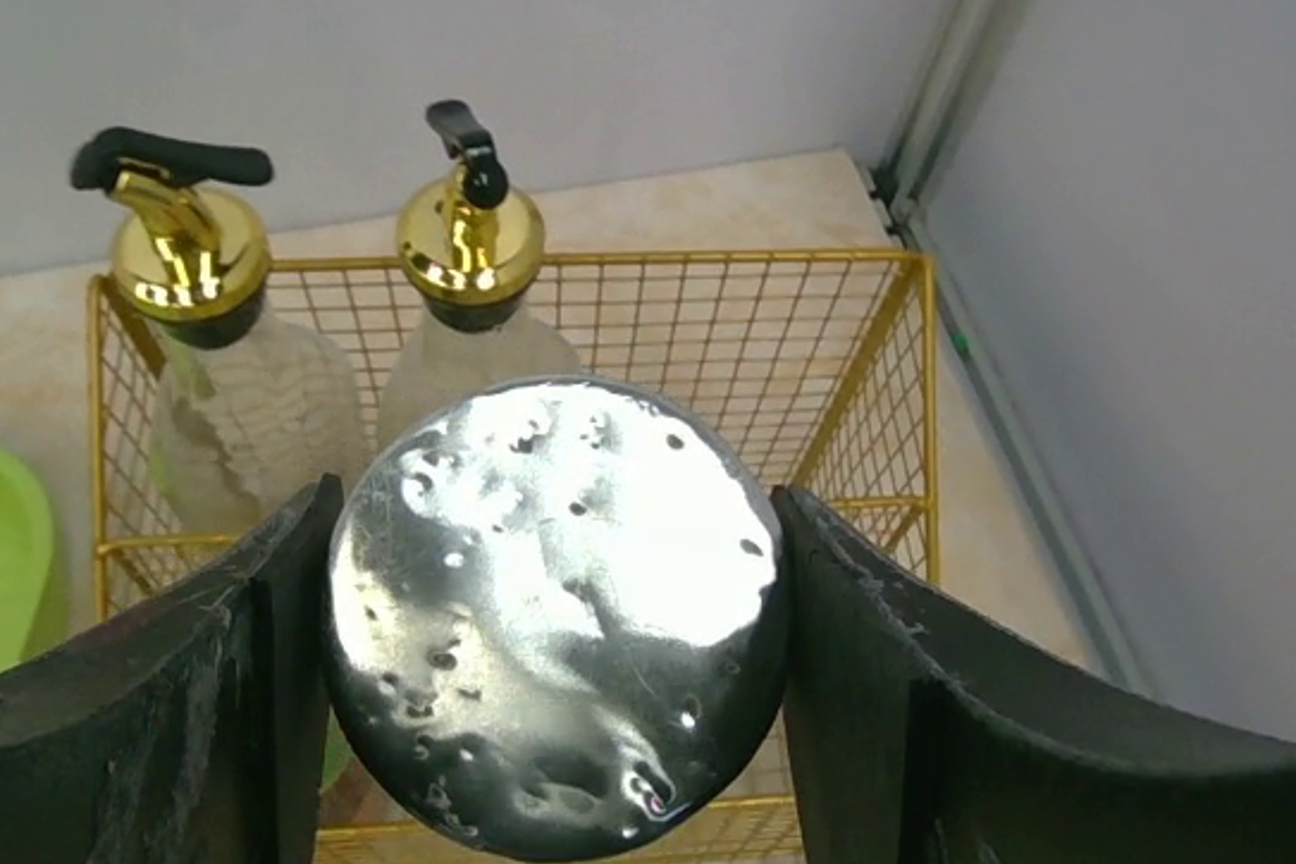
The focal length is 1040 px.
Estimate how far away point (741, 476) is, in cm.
12.3
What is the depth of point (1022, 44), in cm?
54.8
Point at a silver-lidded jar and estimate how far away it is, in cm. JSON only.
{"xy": [559, 593], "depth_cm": 11.6}
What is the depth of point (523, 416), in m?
0.124
